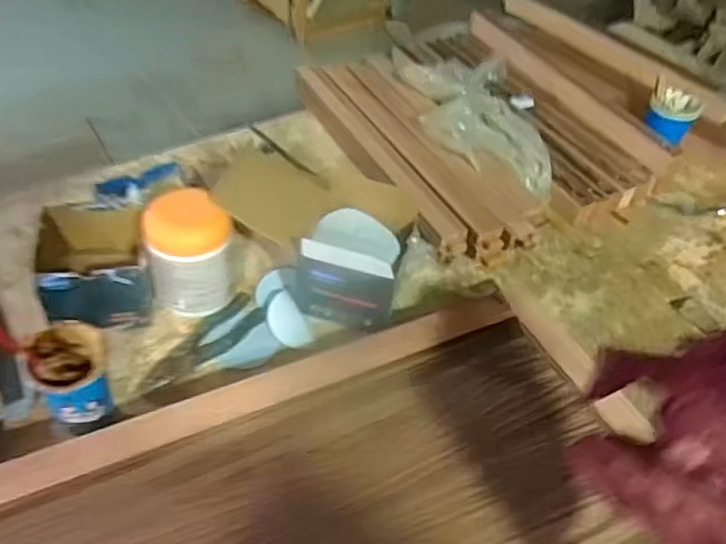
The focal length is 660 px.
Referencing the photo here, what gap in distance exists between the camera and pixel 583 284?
101.4 cm

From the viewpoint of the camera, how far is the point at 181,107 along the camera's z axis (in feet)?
9.07

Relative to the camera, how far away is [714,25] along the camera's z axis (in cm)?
212.6

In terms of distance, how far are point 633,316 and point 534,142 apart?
0.35 meters

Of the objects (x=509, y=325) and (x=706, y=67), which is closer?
(x=509, y=325)

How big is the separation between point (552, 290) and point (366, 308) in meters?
0.30

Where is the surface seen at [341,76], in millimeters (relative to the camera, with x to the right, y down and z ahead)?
(-43, -383, 1298)

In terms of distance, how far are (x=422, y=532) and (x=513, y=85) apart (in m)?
0.94

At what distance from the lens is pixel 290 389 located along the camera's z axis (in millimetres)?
803

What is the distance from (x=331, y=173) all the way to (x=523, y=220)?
1.039ft

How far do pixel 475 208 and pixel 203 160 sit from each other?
0.47 meters

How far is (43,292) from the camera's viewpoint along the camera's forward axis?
31.40 inches

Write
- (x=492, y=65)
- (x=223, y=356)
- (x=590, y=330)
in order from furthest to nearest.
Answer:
(x=492, y=65) > (x=590, y=330) > (x=223, y=356)

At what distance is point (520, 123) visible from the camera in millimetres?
1163

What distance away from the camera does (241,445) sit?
0.73 meters

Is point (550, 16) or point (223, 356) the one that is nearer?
point (223, 356)

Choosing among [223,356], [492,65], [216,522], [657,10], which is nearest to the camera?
[216,522]

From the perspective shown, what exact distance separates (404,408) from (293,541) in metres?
0.20

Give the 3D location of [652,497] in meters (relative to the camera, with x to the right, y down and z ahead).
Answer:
(0.194, 0.151, 0.450)

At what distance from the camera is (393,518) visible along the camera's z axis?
0.68m

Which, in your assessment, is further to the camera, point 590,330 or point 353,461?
point 590,330

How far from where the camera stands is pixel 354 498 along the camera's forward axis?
0.70m

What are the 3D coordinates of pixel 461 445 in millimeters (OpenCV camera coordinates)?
(109, 192, 737)
